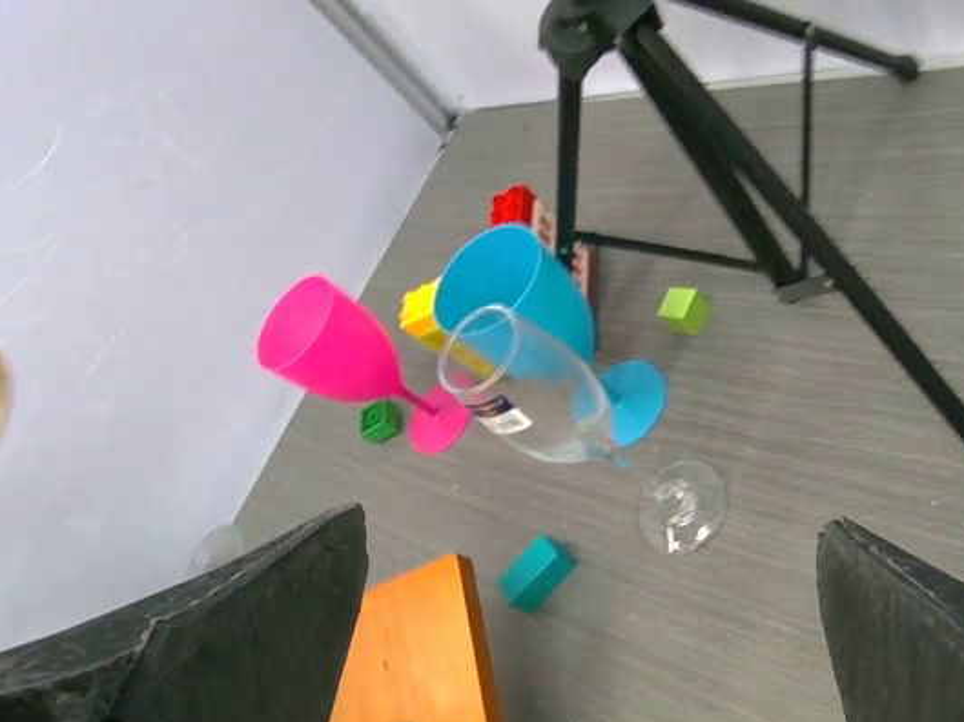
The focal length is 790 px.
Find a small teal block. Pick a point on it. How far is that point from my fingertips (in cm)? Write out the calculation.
Where the fingertips would meet: at (583, 529), depth: about 14.9 cm
Small teal block: at (534, 575), depth: about 54.4 cm
Forward = object depth - fingertip depth = 54.4 - 14.9 = 39.5 cm
Right of the fingertips: about -4.2 cm
Down from the fingertips: about 7.6 cm
Total distance = sqrt(forward^2 + right^2 + down^2) = sqrt(39.5^2 + (-4.2)^2 + 7.6^2) = 40.4 cm
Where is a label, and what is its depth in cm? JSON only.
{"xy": [502, 418], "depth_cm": 38.0}
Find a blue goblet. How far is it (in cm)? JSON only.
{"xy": [507, 272], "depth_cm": 52.1}
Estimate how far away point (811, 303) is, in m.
0.547
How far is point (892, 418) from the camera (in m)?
0.478
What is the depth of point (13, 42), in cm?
67.7
